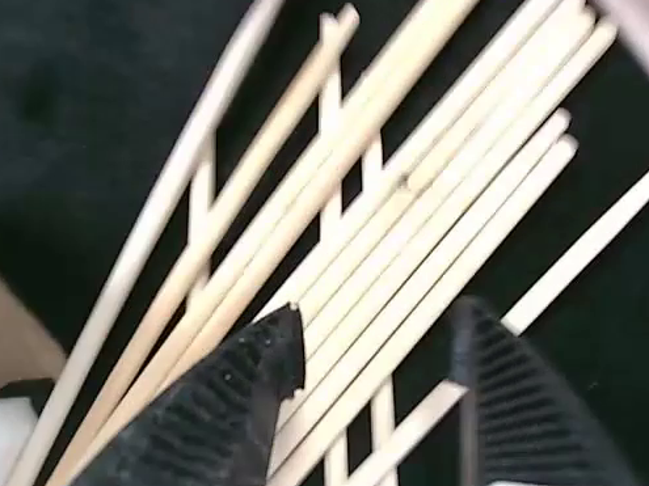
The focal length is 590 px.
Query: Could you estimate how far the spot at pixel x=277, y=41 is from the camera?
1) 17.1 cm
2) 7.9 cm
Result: 1) 17.1 cm
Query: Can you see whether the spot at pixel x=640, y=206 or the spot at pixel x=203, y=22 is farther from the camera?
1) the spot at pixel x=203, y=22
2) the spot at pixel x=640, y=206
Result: 1) the spot at pixel x=203, y=22
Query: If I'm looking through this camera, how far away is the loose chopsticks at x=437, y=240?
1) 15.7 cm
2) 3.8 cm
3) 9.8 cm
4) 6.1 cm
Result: 1) 15.7 cm
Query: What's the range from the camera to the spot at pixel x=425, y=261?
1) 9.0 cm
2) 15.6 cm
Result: 2) 15.6 cm
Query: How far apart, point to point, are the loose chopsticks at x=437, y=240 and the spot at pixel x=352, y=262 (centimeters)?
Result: 2.3 cm.
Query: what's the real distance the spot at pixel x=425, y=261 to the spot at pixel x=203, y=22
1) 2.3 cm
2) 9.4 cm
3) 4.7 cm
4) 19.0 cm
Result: 2) 9.4 cm
